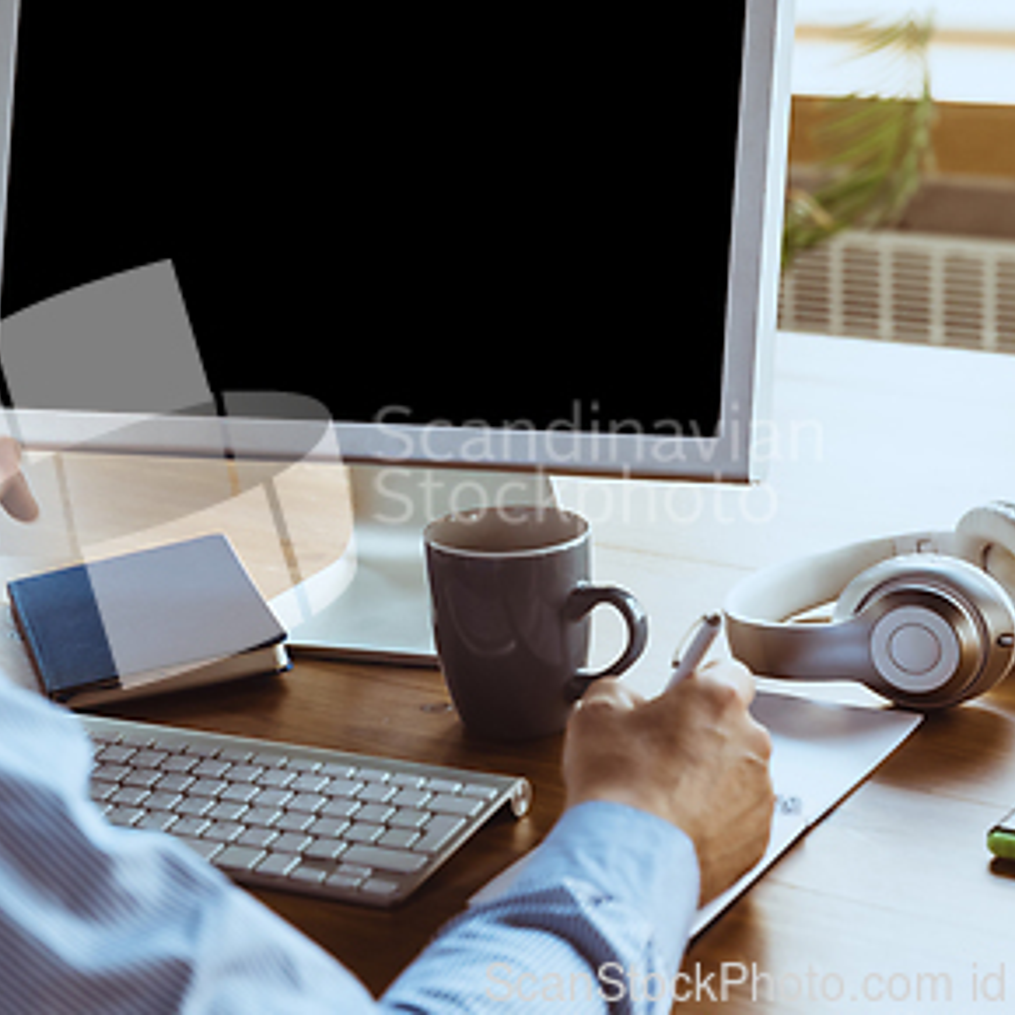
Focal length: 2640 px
[request] Give me the depth of the computer monitor.
[reply] 1.40 metres
[request] distance camera the monitor stand
[reply] 1.49 metres
